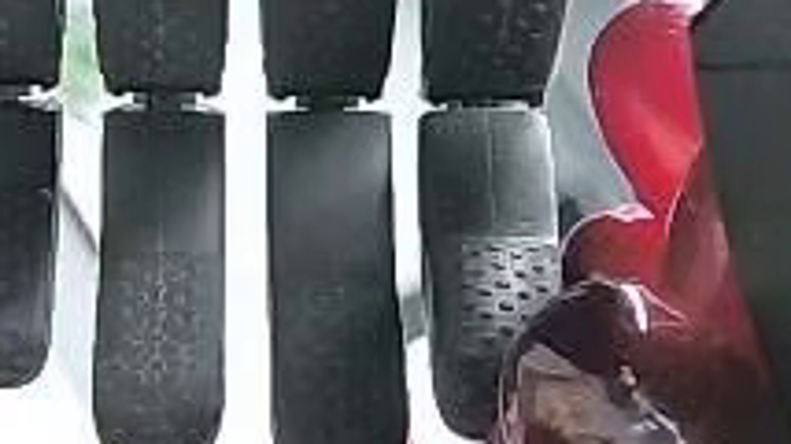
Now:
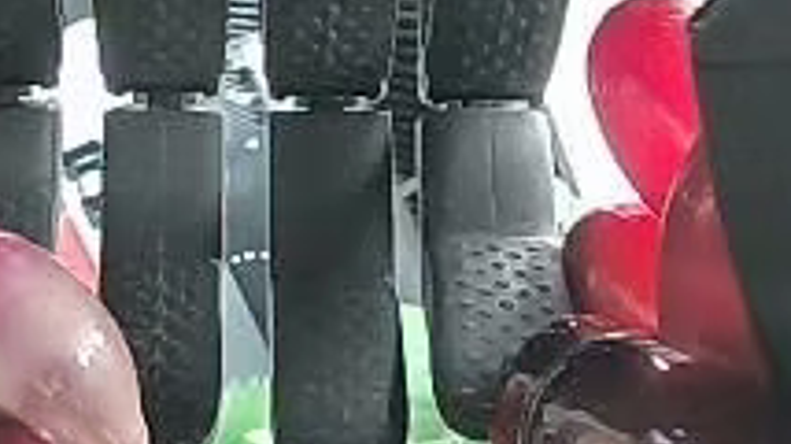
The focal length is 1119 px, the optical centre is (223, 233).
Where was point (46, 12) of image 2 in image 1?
on the gripper
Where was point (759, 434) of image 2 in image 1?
on the gripper
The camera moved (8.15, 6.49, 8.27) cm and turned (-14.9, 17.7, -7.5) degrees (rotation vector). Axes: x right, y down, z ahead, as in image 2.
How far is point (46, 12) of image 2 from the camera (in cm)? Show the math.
In image 1: it moves with the camera, so can't triangulate
Estimated depth ≈ 13.3 cm
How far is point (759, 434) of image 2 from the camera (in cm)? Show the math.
In image 1: it moves with the camera, so can't triangulate
Estimated depth ≈ 7.6 cm
